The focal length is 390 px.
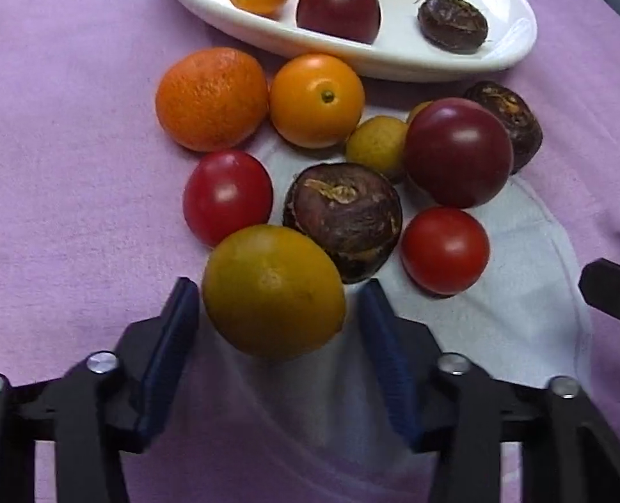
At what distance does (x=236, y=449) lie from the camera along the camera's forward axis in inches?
4.21

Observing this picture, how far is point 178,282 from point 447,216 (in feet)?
0.287

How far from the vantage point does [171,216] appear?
0.136 m

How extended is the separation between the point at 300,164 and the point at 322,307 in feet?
0.237

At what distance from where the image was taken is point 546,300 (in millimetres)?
144

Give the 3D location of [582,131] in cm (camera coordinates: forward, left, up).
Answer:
(19.6, -17.4, 6.7)

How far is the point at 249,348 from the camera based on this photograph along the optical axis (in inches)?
4.01

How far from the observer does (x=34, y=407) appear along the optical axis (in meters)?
0.064

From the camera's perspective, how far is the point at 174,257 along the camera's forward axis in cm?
12.9

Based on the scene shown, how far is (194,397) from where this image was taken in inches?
4.39

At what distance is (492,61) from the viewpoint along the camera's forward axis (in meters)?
0.152

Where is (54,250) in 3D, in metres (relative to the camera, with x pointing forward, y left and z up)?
(0.122, 0.092, -0.003)

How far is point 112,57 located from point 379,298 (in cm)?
17.2

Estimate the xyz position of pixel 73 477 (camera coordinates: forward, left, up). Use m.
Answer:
(0.048, 0.037, -0.039)

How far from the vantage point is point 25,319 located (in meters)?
0.109

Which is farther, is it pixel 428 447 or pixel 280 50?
pixel 280 50

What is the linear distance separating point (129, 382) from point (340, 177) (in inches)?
3.61

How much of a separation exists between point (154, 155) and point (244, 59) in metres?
0.053

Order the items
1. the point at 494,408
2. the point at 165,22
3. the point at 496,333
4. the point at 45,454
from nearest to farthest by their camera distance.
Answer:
the point at 494,408 → the point at 45,454 → the point at 496,333 → the point at 165,22

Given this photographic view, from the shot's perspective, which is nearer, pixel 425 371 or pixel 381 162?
pixel 425 371

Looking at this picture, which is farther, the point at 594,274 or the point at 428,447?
the point at 594,274

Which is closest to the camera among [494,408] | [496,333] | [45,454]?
[494,408]

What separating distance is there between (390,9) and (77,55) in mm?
188
